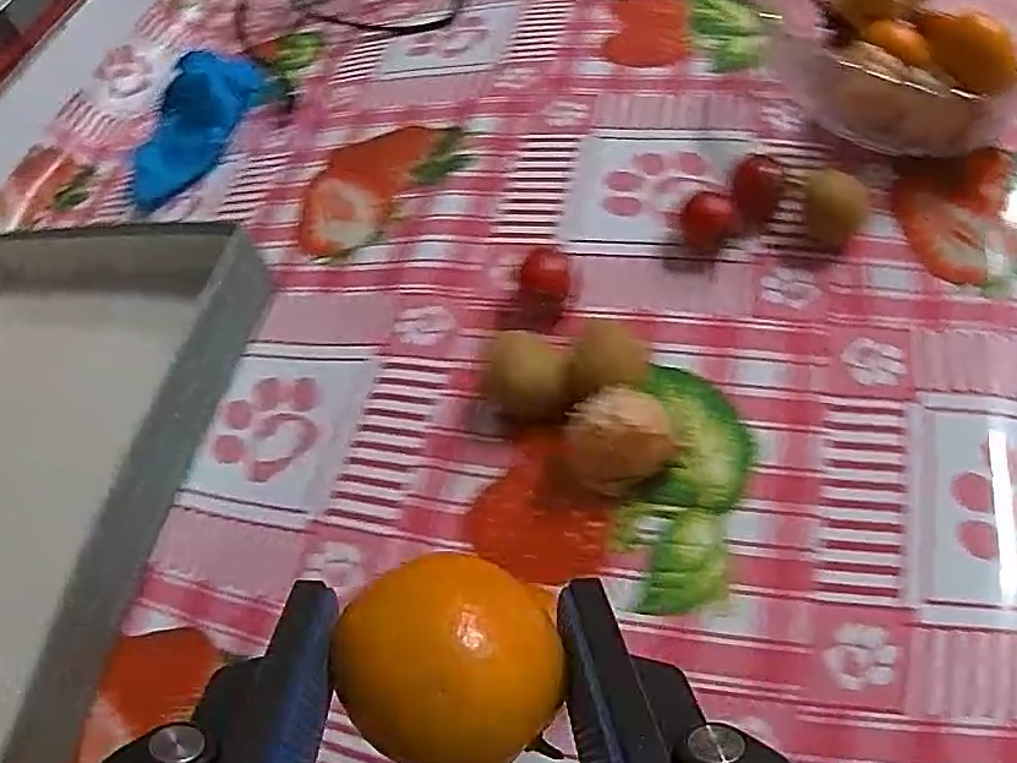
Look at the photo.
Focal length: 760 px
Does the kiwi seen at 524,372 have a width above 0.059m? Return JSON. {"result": false}
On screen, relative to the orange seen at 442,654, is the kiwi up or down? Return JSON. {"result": "up"}
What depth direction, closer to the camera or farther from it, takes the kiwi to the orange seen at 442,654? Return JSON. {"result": "closer"}
